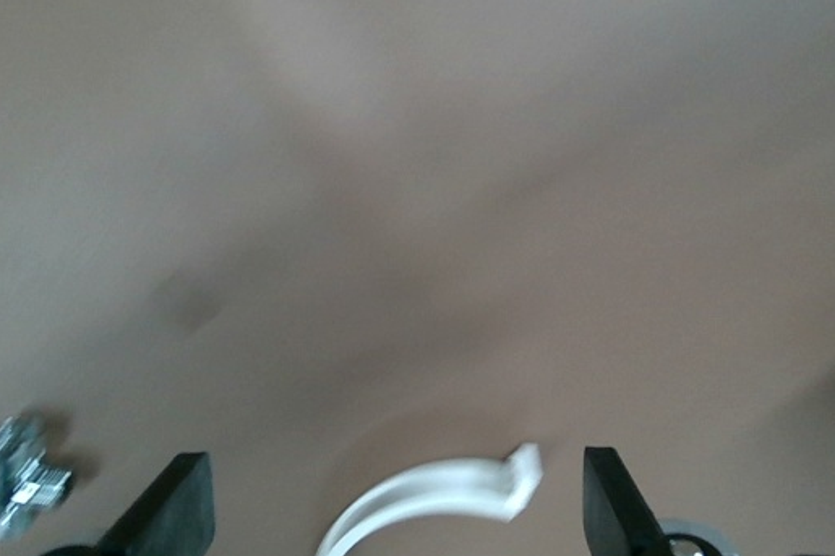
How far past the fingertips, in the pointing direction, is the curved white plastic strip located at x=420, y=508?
About 150 mm.
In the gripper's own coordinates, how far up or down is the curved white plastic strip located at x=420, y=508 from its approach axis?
Down 97 mm.
